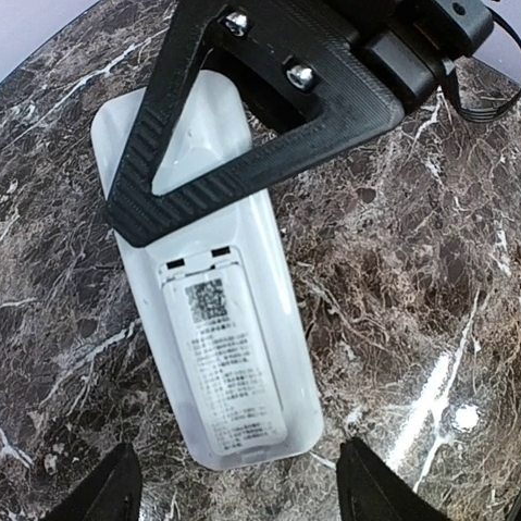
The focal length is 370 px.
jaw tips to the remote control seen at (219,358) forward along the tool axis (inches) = 0.9
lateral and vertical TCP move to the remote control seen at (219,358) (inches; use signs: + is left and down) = 0.2, -0.7
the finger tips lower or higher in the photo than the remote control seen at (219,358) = lower
